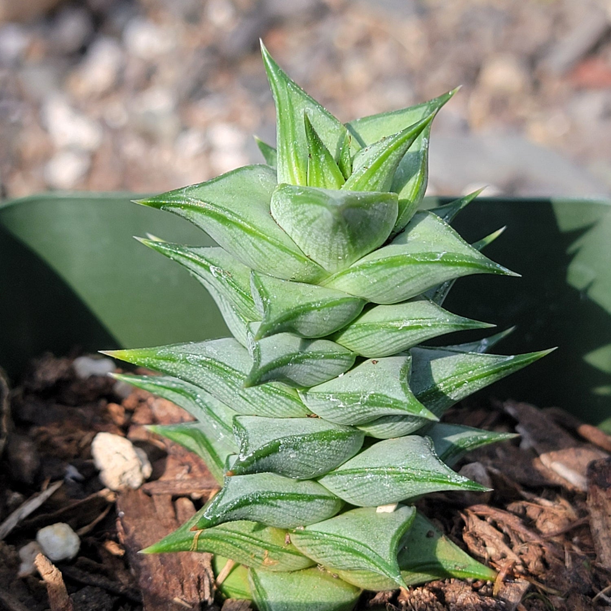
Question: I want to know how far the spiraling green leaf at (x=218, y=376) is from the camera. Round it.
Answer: approx. 4 inches

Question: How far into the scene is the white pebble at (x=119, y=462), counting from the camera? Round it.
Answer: approx. 5 inches

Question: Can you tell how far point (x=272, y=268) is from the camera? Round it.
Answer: approx. 4 inches

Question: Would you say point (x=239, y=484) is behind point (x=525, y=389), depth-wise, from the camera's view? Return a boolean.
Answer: false

